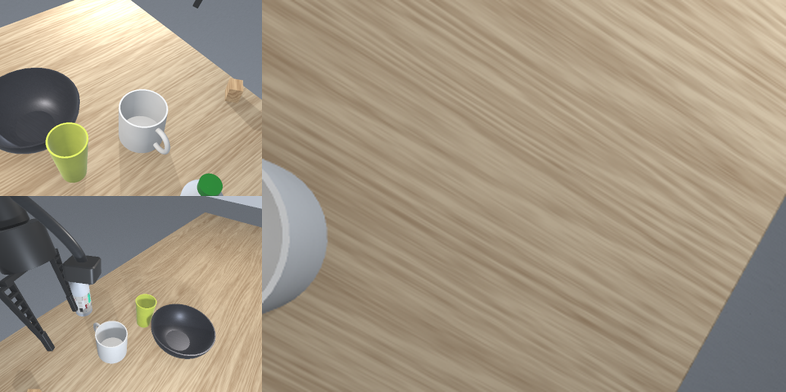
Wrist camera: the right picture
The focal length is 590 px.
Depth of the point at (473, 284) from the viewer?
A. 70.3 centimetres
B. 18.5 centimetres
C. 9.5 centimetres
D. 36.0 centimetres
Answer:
D
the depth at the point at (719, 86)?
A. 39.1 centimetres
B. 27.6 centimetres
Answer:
A
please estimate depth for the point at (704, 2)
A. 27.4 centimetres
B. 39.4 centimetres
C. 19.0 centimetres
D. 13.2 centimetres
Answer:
B
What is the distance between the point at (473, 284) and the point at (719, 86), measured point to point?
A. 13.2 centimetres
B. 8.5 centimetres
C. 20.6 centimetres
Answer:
C
